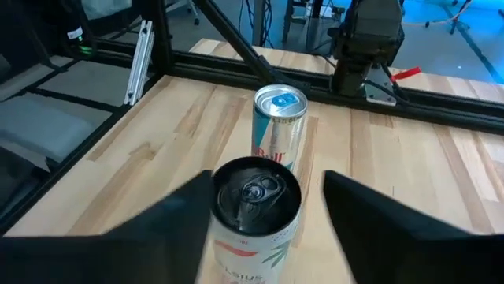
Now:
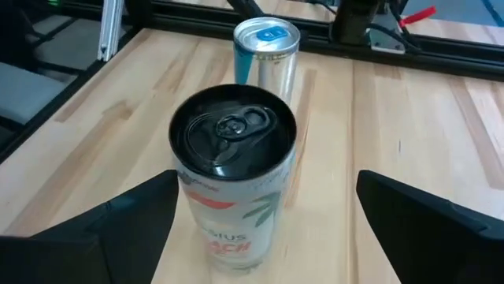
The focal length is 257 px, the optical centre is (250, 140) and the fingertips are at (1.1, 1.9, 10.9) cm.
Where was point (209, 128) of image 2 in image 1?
[237, 193]
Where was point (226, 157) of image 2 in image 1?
[251, 217]
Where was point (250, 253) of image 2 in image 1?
out of view
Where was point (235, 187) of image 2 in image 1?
[258, 240]
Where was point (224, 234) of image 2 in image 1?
[245, 275]
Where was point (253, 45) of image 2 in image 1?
[270, 110]
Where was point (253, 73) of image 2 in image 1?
[268, 132]
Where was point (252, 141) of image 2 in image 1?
[269, 204]
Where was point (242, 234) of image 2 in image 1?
[260, 275]
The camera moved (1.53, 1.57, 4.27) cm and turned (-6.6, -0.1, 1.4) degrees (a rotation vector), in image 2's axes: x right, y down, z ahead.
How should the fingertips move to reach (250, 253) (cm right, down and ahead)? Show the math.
Same point in image 1: out of view, so can't triangulate
Estimated depth ≈ 15.7 cm
Right of the camera = (x − centre x) × depth ÷ focal length = (250 − 250) × 15.7 ÷ 257 = 0.0 cm
Down from the camera = (y − centre y) × depth ÷ focal length = (253 − 140) × 15.7 ÷ 257 = 6.9 cm
Offset = (right, down, depth) − fingertips = (0.0, 6.9, 15.7) − (1.1, 1.9, 10.9) = (-1.1, 5.0, 4.8) cm
Between the fingers? no
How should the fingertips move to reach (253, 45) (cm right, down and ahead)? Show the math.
Same point in image 1: (270, 110)
Lens distortion: small
Without the rotation = (270, 110) rotated by (6.6, 0.1, -1.4) degrees = (270, 79)
Parallax in y = 79 − 45 = 34 px
Pixels from centre = 79 − 140 = -61 px
Depth = (focal length × move down − pixels from centre × move ahead) ÷ parallax = (257 × 1.57 − (-61) × 4.27) ÷ 34 = (403.49 − (-260.47)) ÷ 34 = 663.96 ÷ 34 = 19.5 cm
Right of the camera = (x − centre x) × depth ÷ focal length = (253 − 250) × 19.5 ÷ 257 = 0.2 cm
Down from the camera = (y − centre y) × depth ÷ focal length = (45 − 140) × 19.5 ÷ 257 = -7.2 cm
Offset = (right, down, depth) − fingertips = (0.2, -7.2, 19.5) − (1.1, 1.9, 10.9) = (-0.9, -9.1, 8.6) cm
Between the fingers? no
